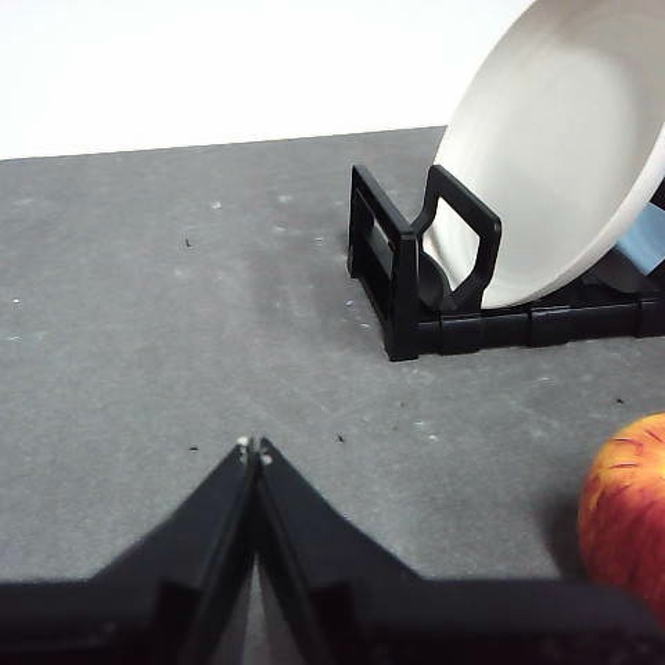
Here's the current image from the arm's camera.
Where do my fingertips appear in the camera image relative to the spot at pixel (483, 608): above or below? Above
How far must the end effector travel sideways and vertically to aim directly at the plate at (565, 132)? Right: 18.3 centimeters and up: 5.2 centimeters
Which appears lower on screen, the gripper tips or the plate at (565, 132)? The gripper tips
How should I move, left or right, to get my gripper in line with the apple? Right
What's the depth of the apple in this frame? Around 20.1 centimeters
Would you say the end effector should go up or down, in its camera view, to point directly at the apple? Down
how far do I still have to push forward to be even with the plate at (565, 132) Around 27.6 centimeters
